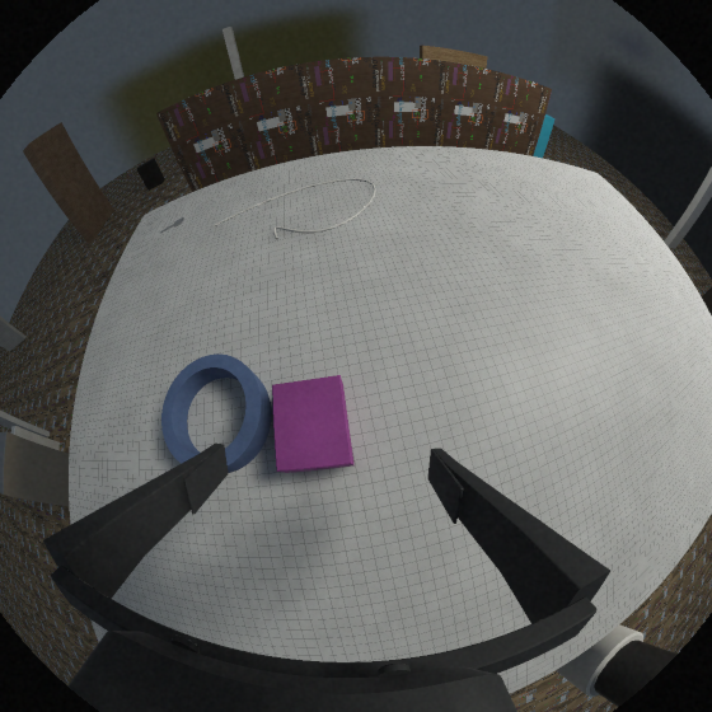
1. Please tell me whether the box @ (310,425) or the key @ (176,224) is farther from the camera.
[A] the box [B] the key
[B] the key
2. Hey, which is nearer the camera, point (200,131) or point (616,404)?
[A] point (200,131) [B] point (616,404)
[B] point (616,404)
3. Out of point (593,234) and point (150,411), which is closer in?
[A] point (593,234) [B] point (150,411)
[B] point (150,411)
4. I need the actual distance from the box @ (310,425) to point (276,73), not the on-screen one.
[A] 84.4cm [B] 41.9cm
[A] 84.4cm
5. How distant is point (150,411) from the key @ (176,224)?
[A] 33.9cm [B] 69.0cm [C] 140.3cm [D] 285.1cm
[A] 33.9cm
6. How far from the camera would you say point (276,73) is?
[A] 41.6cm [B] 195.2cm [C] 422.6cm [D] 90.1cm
[A] 41.6cm
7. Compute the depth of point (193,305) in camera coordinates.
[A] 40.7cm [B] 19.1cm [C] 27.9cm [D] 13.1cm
[C] 27.9cm
